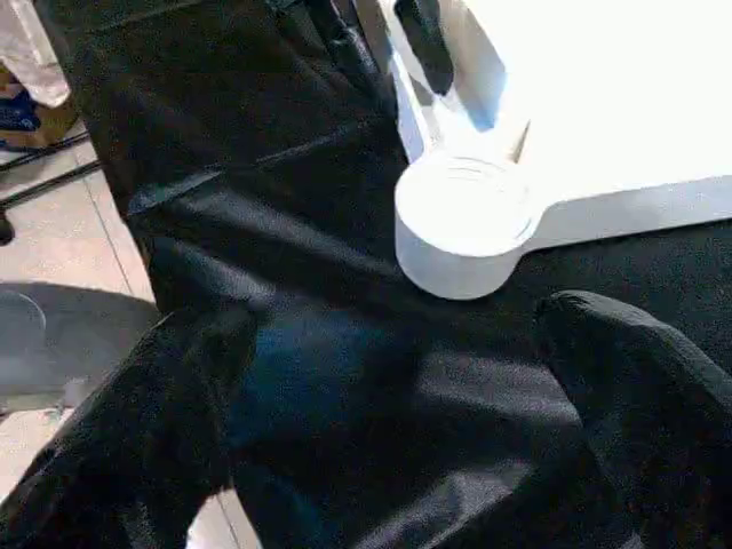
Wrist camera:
- How far off is the surface at 406,371 from whoever took this picture, in mm?
- about 186 mm
